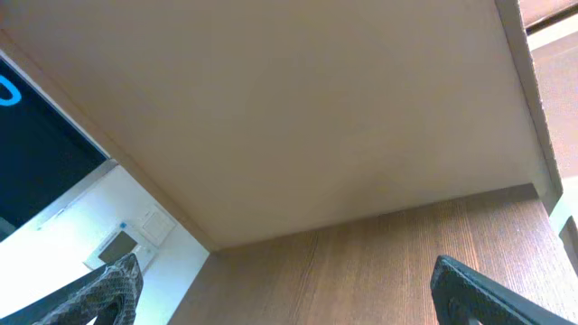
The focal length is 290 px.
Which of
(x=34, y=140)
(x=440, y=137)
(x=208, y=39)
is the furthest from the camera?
(x=34, y=140)

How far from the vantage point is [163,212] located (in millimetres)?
829

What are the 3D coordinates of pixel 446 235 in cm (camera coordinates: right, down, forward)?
(25.4, 11.7, 46.1)

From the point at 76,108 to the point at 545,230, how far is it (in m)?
0.976

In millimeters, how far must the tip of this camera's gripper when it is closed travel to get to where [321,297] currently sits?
468

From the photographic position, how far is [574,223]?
388mm

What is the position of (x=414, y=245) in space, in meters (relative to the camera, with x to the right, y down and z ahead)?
(0.212, 0.138, 0.481)

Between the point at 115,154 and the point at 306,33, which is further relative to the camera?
the point at 115,154

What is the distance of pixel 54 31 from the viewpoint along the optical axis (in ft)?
2.022

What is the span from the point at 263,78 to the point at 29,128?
0.615m

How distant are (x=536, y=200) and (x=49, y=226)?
2.946ft

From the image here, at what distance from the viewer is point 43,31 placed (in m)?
0.626

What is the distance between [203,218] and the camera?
828 mm

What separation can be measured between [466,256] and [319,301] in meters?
0.246

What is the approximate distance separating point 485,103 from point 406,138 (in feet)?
0.386

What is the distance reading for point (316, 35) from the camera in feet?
1.435

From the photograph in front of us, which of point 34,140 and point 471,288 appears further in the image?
point 34,140

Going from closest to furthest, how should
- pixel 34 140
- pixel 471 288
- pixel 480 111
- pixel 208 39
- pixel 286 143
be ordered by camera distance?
1. pixel 471 288
2. pixel 480 111
3. pixel 208 39
4. pixel 286 143
5. pixel 34 140

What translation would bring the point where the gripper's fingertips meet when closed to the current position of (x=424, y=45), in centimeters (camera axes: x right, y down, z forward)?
(18.8, -19.3, 30.1)

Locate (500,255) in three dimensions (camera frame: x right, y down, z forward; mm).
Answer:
(287, 125, 388)

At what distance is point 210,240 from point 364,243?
507 mm

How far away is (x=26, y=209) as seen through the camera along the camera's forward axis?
0.646m

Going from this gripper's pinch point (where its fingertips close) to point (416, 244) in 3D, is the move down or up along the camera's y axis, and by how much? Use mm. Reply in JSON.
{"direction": "down", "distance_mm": 102}

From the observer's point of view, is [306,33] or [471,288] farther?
[306,33]

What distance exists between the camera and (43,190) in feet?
2.240

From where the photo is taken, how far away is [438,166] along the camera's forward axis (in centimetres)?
48.9

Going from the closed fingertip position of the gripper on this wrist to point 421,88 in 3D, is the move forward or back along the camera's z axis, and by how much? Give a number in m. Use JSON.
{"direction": "forward", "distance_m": 0.335}
